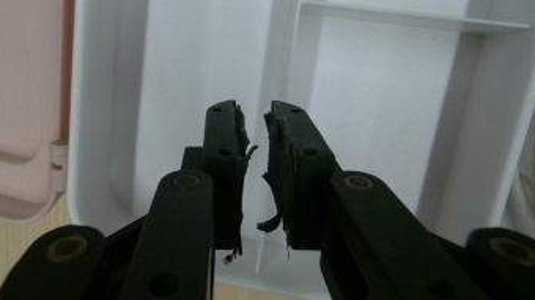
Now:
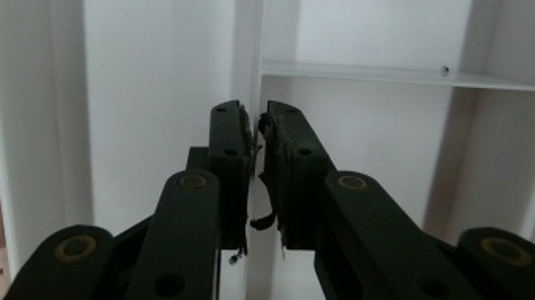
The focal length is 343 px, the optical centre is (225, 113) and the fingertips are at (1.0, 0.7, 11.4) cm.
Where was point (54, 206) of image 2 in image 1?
[107, 122]
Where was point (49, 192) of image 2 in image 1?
[104, 109]
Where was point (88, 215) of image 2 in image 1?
[132, 140]
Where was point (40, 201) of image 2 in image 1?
[97, 114]
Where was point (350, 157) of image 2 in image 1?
[367, 101]
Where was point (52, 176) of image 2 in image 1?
[108, 97]
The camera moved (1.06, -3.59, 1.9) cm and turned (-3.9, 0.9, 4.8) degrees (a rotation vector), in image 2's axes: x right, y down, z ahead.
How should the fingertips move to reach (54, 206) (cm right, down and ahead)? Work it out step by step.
In image 1: (107, 122)
Lens distortion: small
Without the rotation = (107, 122) rotated by (3.9, -0.9, -4.8) degrees = (101, 109)
Disparity in y = 109 - 206 = -97 px
Pixels from centre = 109 - 113 = -4 px
Depth = (focal length · move down - pixels from centre · move ahead) / disparity = (343 · (-3.59) - (-4) · 1.9) / (-97) = (-1231.37 - (-7.6)) / (-97) = -1223.77 / (-97) = 12.6 cm
Right of the camera = (x - centre x) · depth / focal length = (54 - 225) · 12.6 / 343 = -6.3 cm
Down from the camera = (y - centre y) · depth / focal length = (206 - 113) · 12.6 / 343 = 3.4 cm
From the fingertips = (right, down, depth) - fingertips = (-6.3, 3.4, 12.6) - (1.0, 0.7, 11.4) = (-7.3, 2.7, 1.2) cm
Between the fingers? no
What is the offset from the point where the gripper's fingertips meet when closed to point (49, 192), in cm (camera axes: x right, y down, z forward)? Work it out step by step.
In image 1: (104, 109)
Lens distortion: small
Without the rotation = (104, 109) rotated by (3.9, -0.9, -4.8) degrees = (97, 96)
Disparity in y = 96 - 192 = -96 px
Pixels from centre = 96 - 113 = -17 px
Depth = (focal length · move down - pixels from centre · move ahead) / disparity = (343 · (-3.59) - (-17) · 1.9) / (-96) = (-1231.37 - (-32.3)) / (-96) = -1199.07 / (-96) = 12.5 cm
Right of the camera = (x - centre x) · depth / focal length = (49 - 225) · 12.5 / 343 = -6.4 cm
Down from the camera = (y - centre y) · depth / focal length = (192 - 113) · 12.5 / 343 = 2.9 cm
From the fingertips = (right, down, depth) - fingertips = (-6.4, 2.9, 12.5) - (1.0, 0.7, 11.4) = (-7.4, 2.2, 1.1) cm
Between the fingers? no
